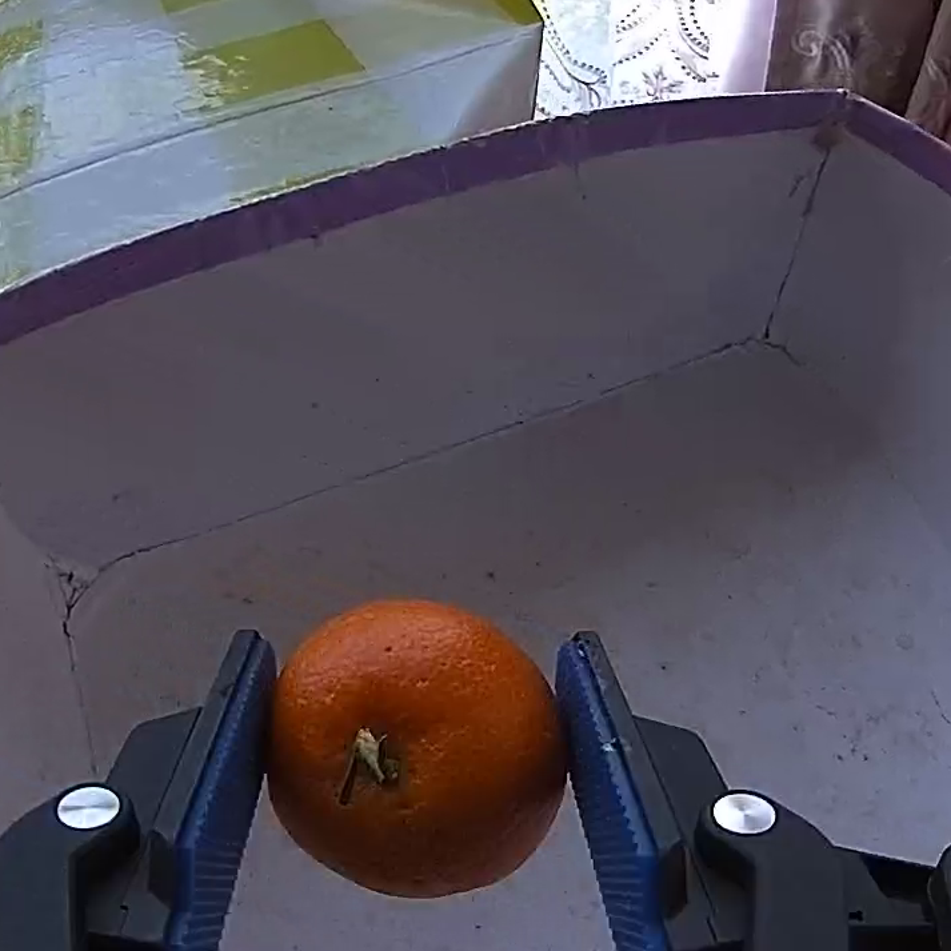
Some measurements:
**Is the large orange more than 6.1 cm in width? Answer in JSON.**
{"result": false}

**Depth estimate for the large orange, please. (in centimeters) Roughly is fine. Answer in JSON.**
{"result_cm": 10}

